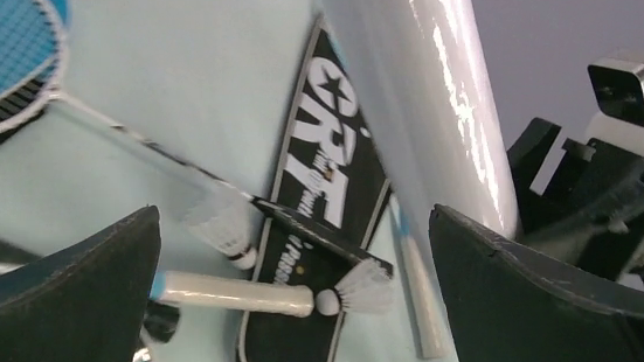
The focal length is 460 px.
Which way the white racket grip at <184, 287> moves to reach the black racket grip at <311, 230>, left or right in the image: right.
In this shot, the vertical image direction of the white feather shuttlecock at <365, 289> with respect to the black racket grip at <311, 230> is down.
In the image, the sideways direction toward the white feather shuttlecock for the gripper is right.
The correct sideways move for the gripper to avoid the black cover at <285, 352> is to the right.
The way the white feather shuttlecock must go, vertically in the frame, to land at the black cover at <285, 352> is down.
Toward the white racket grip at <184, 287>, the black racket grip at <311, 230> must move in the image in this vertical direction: down.
